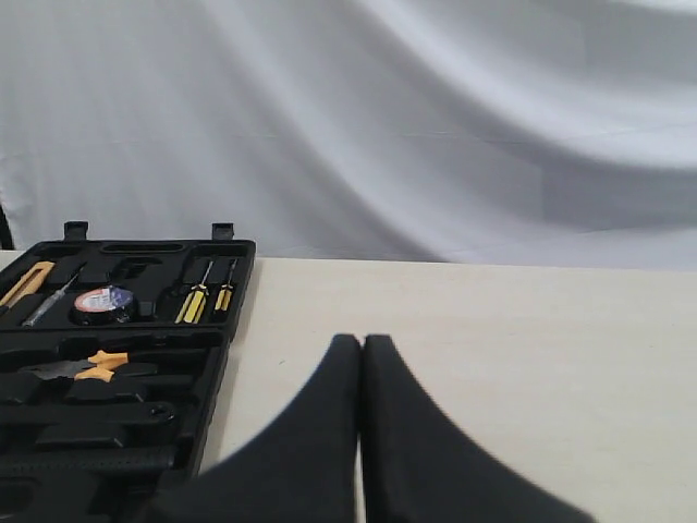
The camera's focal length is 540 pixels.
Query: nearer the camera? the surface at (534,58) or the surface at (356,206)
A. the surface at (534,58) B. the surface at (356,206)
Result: A
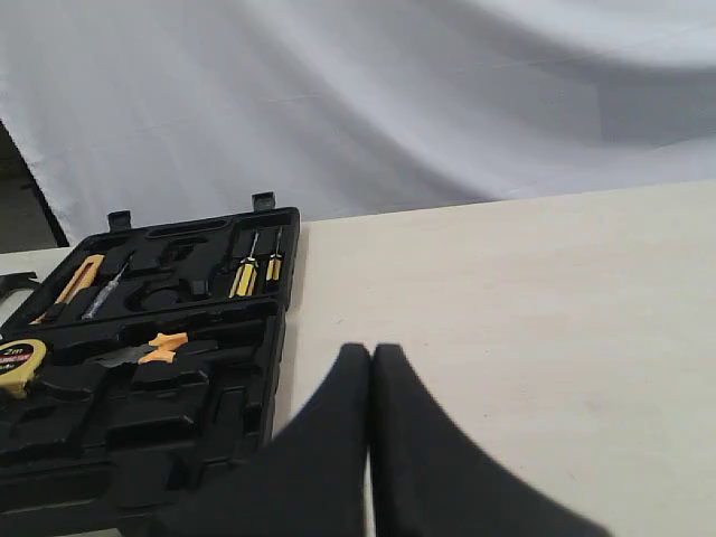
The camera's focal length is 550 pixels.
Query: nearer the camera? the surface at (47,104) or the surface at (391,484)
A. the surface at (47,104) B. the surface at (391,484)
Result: B
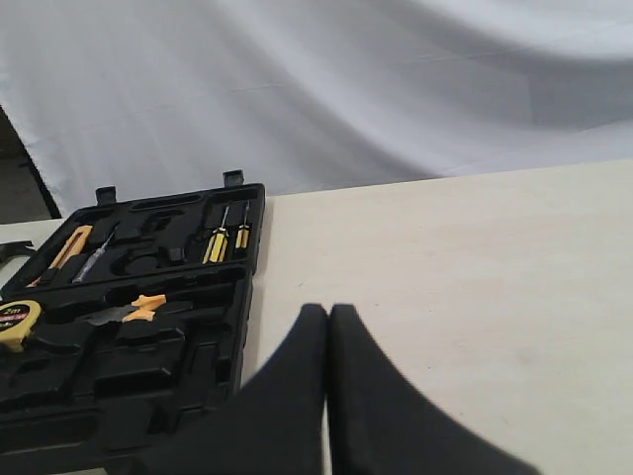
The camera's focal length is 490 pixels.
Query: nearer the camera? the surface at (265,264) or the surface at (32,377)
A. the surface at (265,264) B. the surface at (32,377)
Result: B
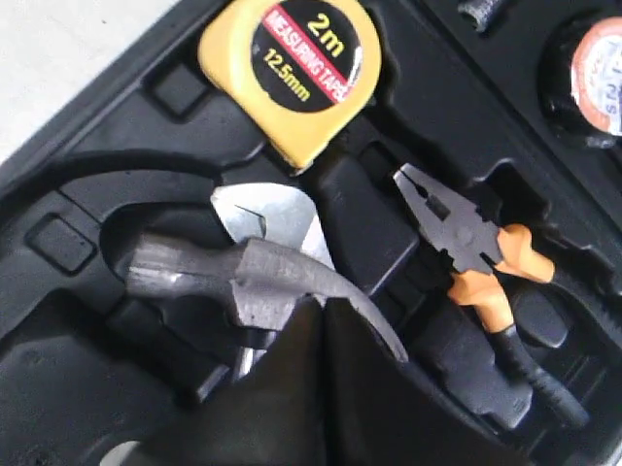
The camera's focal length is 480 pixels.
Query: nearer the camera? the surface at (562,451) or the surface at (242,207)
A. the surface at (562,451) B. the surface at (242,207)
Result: B
